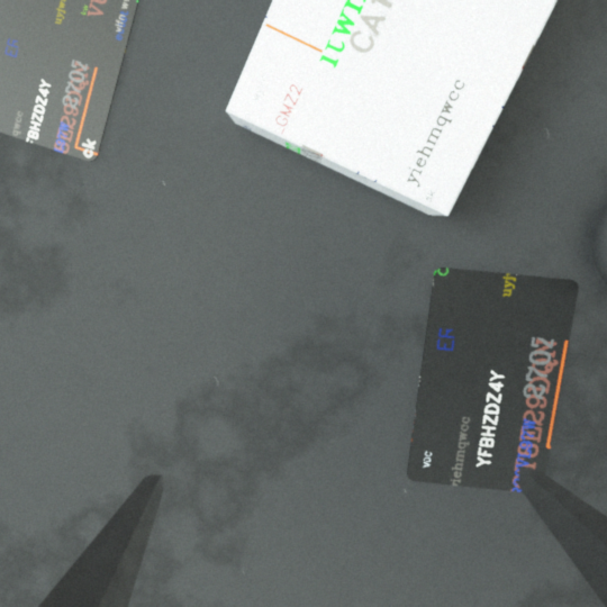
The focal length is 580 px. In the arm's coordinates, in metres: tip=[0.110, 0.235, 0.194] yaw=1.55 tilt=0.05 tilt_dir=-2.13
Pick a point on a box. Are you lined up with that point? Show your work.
Box: pixel (388, 87)
Where the gripper would land: (319, 346)
Offset right in the image ≈ 0.021 m
Offset up in the image ≈ 0.089 m
Image right, in the arm's axes = (cos(yaw), sin(yaw)) = (cos(1.55), sin(1.55)) = (0.021, 1.000)
Image up, in the arm's axes = (-sin(yaw), cos(yaw)) = (-1.000, 0.021)
Move = offset right * image right + offset up * image up = 0.021 * (0.021, 1.000) + 0.089 * (-1.000, 0.021) = (-0.089, 0.023) m
Target = tip + move = (0.110, 0.235) + (-0.089, 0.023) = (0.021, 0.258) m
Distance to move = sqrt((-0.089)^2 + 0.023^2) = 0.092 m
Lined up (within 0.02 m)? 0.092 >= 0.02, so no
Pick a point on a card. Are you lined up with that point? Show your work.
Card: pixel (490, 377)
Where the gripper would land: (319, 346)
Offset right in the image ≈ 0.066 m
Offset up in the image ≈ -0.013 m
Image right, in the arm's axes = (cos(yaw), sin(yaw)) = (cos(1.55), sin(1.55)) = (0.021, 1.000)
Image up, in the arm's axes = (-sin(yaw), cos(yaw)) = (-1.000, 0.021)
Move = offset right * image right + offset up * image up = 0.066 * (0.021, 1.000) + (-0.013) * (-1.000, 0.021) = (0.014, 0.066) m
Target = tip + move = (0.110, 0.235) + (0.014, 0.066) = (0.124, 0.301) m
Distance to move = sqrt(0.014^2 + 0.066^2) = 0.067 m
Lined up (within 0.02 m)? 0.067 >= 0.02, so no
